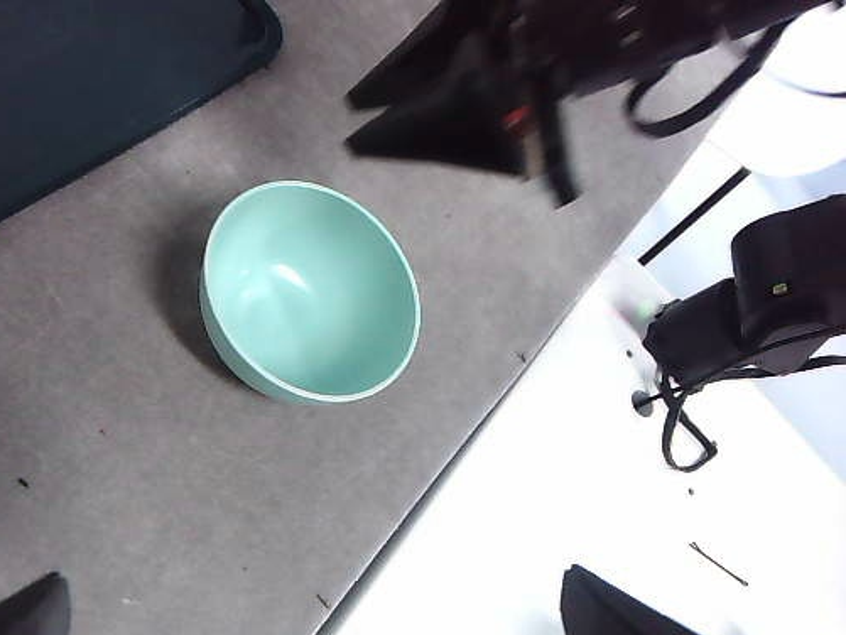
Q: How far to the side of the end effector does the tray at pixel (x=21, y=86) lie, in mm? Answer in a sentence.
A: To be in line with the tray at pixel (x=21, y=86), the fingertips should slide 157 mm to the left.
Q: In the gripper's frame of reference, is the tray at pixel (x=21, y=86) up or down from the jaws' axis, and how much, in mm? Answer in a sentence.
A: The up/down offset of the tray at pixel (x=21, y=86) from the tool axis, in the gripper's own frame, is 86 mm up.
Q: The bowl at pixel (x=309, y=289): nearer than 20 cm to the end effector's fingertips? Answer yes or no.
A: No.
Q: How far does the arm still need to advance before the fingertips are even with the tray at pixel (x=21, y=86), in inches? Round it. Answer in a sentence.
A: Depth-wise, along the approach, the tray at pixel (x=21, y=86) lies in front of the fingers by 13 in.
